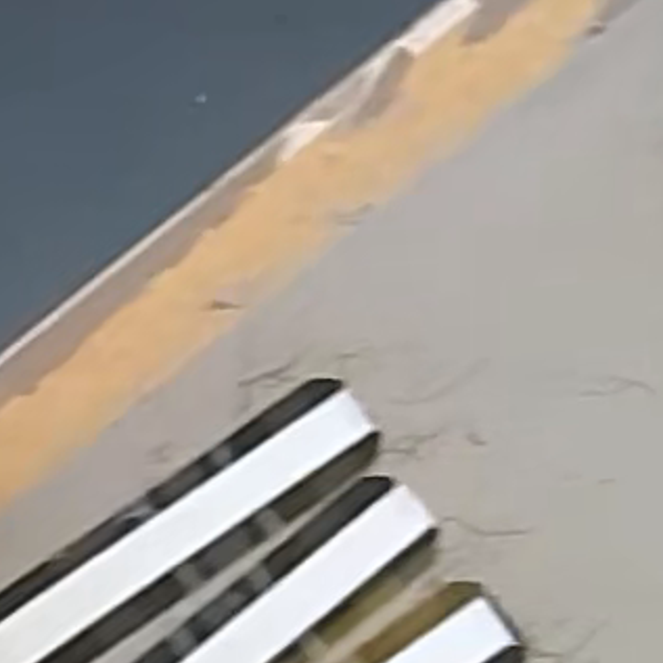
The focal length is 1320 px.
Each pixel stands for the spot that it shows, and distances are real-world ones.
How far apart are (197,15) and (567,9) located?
1538 millimetres

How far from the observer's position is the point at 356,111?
414 millimetres

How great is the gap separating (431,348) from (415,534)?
2.19 inches

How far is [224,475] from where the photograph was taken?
381mm

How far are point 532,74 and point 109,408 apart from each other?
0.166 metres

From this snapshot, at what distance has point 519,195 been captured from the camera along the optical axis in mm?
403

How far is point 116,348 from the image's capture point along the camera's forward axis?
0.396 m

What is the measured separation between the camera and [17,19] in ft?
6.125

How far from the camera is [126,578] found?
0.374m

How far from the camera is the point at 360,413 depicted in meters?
0.385

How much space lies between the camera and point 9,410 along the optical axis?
0.390m

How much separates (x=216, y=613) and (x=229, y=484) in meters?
0.037

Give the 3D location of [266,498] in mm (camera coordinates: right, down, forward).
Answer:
(-19, 48, 379)

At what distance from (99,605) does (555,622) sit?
128 millimetres

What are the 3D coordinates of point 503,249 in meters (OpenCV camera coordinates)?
(0.052, -0.025, 0.399)

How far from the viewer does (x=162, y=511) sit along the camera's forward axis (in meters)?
0.378

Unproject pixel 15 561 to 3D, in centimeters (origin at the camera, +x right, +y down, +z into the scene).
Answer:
(-9.0, 6.5, 37.7)

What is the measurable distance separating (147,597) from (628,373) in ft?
0.502
